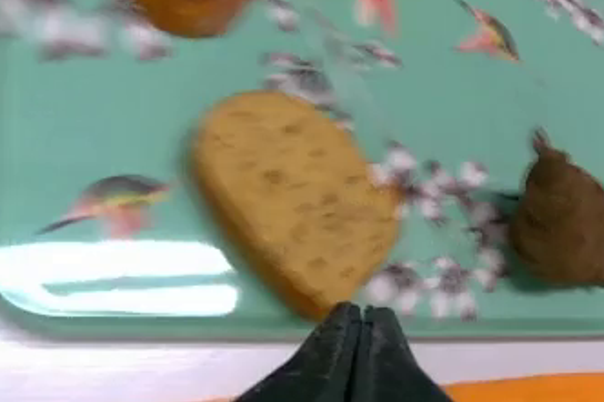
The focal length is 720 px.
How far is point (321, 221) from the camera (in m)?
0.346
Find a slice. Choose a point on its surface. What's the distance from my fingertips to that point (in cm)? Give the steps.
Where the fingertips would meet: at (362, 322), depth ≈ 14.9 cm
Slice: at (286, 184), depth ≈ 34.1 cm
Forward = object depth - fingertip depth = 34.1 - 14.9 = 19.2 cm
Right of the fingertips ≈ -4.3 cm
Down from the fingertips ≈ -4.4 cm
Straight-line distance = √(forward² + right² + down²) = √(19.2² + (-4.3)² + (-4.4)²) = 20.2 cm
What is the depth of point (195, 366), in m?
0.332
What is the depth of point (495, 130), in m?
0.449
